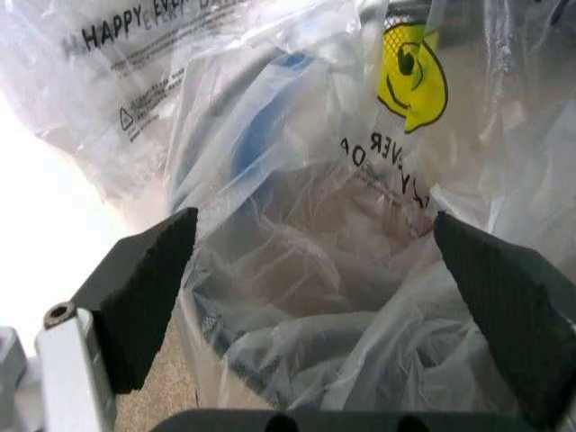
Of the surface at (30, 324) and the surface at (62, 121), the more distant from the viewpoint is the surface at (30, 324).
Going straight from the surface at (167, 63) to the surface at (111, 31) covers 6.4 centimeters.
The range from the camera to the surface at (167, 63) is 33.7 centimeters.
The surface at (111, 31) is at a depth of 28.3 centimeters.
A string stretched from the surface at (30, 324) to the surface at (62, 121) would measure 25.6 centimeters.
